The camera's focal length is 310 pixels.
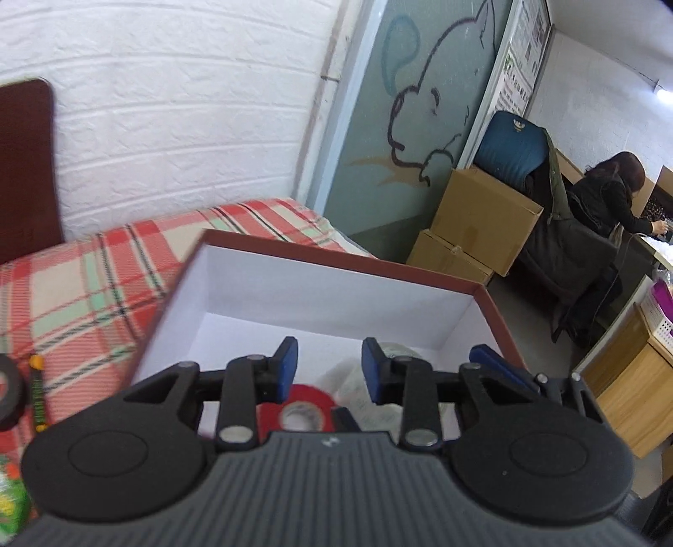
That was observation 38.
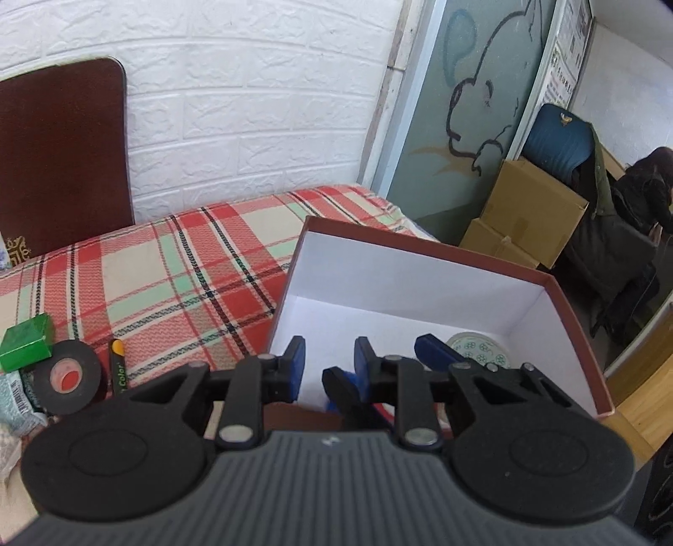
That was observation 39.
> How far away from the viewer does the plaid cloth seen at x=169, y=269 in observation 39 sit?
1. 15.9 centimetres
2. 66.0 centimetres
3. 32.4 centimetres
3. 32.4 centimetres
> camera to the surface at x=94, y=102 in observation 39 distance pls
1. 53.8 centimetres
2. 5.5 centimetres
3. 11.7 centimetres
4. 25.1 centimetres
4. 25.1 centimetres
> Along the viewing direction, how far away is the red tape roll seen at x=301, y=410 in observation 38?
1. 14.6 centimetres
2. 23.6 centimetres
2. 23.6 centimetres
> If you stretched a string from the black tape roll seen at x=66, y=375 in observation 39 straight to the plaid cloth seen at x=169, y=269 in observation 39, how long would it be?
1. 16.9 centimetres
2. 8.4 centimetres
1. 16.9 centimetres
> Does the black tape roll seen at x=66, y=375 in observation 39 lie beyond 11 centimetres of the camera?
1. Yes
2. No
1. Yes
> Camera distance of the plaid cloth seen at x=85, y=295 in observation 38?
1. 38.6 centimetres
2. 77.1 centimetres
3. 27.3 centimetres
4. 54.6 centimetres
3. 27.3 centimetres
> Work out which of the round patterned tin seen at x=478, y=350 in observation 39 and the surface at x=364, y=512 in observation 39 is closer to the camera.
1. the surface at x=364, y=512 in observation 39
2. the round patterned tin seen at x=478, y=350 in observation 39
1. the surface at x=364, y=512 in observation 39
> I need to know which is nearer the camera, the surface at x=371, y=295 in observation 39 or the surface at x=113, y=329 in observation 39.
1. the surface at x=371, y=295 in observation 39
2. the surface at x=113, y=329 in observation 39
2. the surface at x=113, y=329 in observation 39
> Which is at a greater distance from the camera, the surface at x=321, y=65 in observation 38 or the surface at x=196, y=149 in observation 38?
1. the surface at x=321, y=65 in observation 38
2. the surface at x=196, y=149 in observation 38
1. the surface at x=321, y=65 in observation 38
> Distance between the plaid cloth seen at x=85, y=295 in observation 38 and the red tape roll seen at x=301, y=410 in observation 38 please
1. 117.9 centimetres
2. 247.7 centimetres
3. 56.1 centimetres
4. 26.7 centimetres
4. 26.7 centimetres
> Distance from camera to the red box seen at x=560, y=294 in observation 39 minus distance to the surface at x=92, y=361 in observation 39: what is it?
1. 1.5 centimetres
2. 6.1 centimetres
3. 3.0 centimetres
2. 6.1 centimetres
